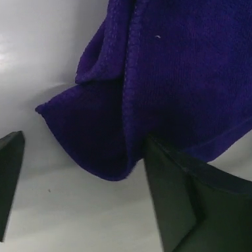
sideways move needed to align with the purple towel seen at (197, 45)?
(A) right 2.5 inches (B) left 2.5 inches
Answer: A
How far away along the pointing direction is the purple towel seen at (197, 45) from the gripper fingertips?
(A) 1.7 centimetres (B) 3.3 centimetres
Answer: B
